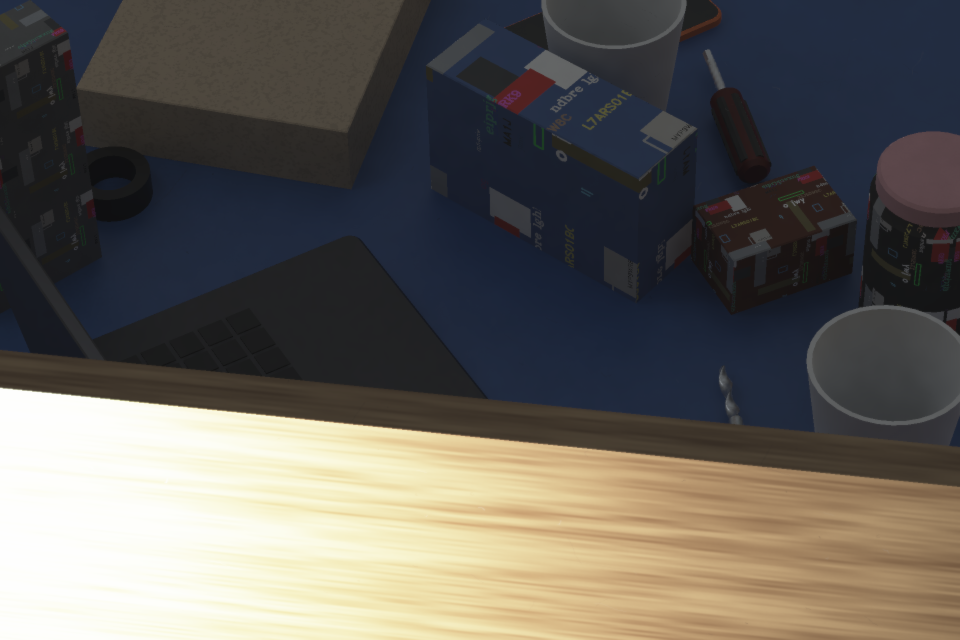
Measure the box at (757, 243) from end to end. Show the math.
Real size ≈ 10.0 cm
Edges: (696, 265), (850, 212)
Size in pixels = √((850 - 696)² + (265 - 212)²) = 163 px
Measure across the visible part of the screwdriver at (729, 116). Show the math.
Real size ≈ 2.4 cm
Edges: (715, 122), (749, 109)
Size in pixels = √((749 - 715)² + (122 - 109)²) = 36 px
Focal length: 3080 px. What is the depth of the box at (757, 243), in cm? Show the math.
Distance = focal length · real size / size in pixels = 3080 · 10.0 / 163 = 189.0 cm
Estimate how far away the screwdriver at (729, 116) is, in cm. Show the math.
Distance = focal length · real size / size in pixels = 3080 · 2.4 / 36 = 205.3 cm
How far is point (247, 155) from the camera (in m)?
1.957
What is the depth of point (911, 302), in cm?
179.7
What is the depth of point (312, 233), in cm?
192.9
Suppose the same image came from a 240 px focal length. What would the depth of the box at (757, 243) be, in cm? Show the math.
Distance = focal length · real size / size in pixels = 240 · 10.0 / 163 = 14.7 cm
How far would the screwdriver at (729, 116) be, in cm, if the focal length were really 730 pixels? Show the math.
Distance = focal length · real size / size in pixels = 730 · 2.4 / 36 = 48.7 cm
